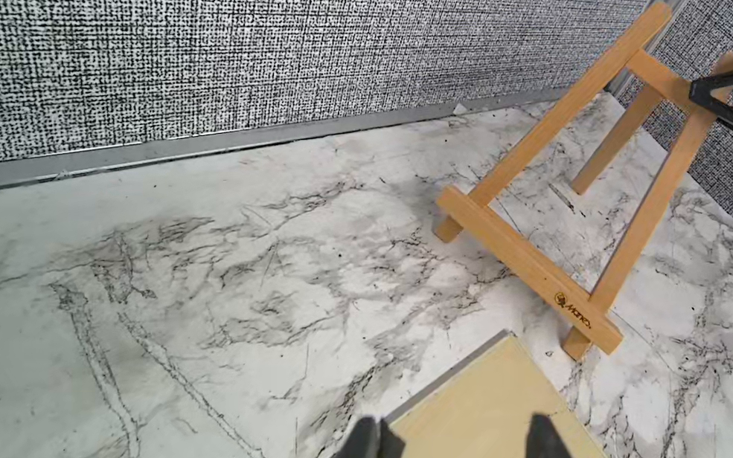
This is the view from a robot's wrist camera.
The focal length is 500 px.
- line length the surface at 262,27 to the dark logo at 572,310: 349mm.
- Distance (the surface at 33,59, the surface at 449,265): 353mm.
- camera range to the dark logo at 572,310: 403mm.
